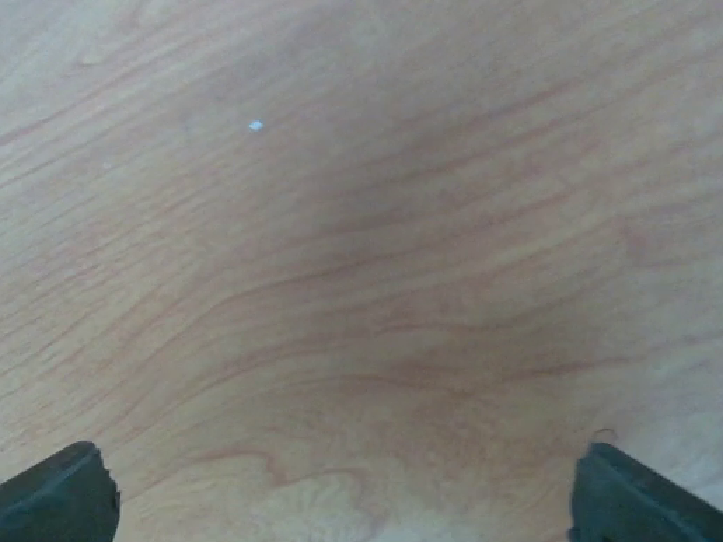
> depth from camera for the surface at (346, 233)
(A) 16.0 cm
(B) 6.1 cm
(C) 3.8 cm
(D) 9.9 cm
(A) 16.0 cm
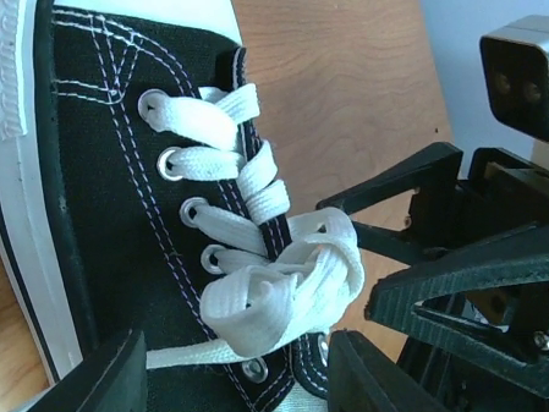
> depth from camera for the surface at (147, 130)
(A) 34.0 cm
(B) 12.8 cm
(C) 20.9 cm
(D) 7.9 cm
(B) 12.8 cm
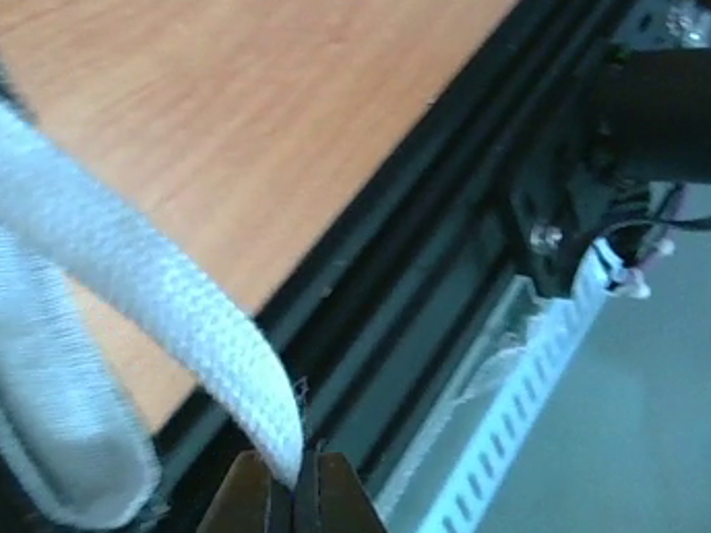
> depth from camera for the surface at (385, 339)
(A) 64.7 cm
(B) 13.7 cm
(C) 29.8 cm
(C) 29.8 cm
